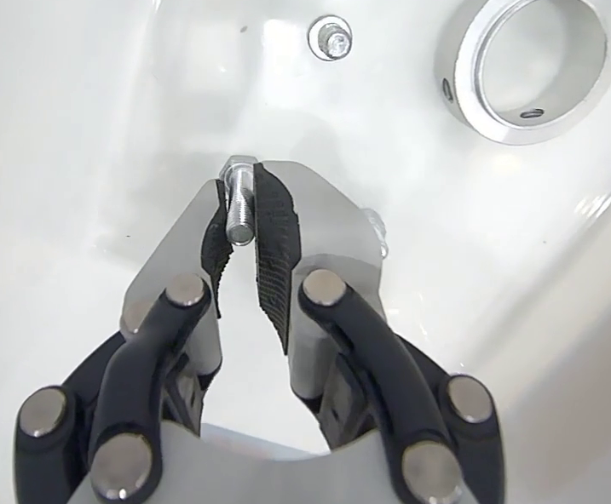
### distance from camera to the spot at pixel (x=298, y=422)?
About 21.2cm

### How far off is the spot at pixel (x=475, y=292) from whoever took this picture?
About 17.2cm

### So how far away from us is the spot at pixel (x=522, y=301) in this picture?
About 17.6cm

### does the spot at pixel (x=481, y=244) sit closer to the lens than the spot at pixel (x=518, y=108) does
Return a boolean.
False

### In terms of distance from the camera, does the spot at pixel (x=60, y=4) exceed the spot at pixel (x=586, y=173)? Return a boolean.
False

